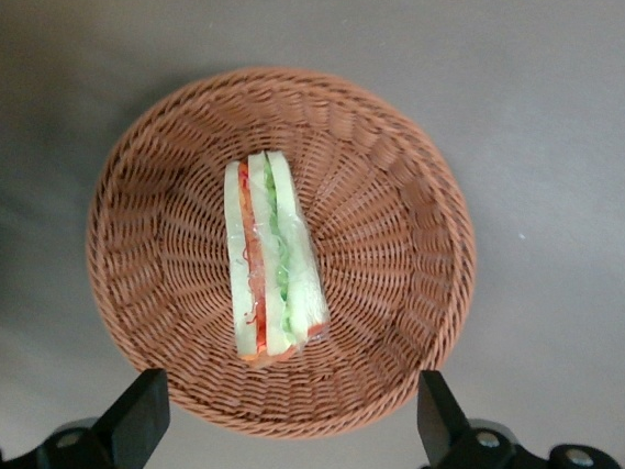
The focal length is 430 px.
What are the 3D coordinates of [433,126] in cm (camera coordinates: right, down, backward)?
(9.5, -8.5, -33.2)

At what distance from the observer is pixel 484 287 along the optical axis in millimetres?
362

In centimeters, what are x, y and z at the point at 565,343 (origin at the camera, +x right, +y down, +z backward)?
(22.6, 9.7, -36.9)

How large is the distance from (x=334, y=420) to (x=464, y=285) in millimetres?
152

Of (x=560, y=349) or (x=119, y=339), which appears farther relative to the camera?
(x=560, y=349)

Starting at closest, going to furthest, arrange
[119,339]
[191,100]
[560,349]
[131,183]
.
[191,100] < [131,183] < [119,339] < [560,349]

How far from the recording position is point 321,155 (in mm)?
334

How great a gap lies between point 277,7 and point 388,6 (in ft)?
0.271

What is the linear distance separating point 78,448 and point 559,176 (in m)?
0.356

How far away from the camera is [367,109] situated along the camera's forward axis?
0.285m

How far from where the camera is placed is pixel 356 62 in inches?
12.78

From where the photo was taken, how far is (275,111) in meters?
0.315

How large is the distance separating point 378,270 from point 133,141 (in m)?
0.210

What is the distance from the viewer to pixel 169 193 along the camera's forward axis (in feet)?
1.140

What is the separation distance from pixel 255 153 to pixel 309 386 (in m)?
0.203

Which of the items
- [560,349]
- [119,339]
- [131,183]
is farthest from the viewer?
[560,349]

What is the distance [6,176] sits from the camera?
37.2 centimetres

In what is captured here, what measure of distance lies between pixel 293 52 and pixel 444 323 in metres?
0.236

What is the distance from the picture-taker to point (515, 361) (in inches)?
14.87

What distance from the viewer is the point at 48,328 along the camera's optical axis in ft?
1.341

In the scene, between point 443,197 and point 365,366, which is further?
point 365,366

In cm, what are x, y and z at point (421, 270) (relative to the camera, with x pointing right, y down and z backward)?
(8.8, 2.9, -33.9)

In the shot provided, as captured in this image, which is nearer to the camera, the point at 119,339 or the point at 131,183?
the point at 131,183
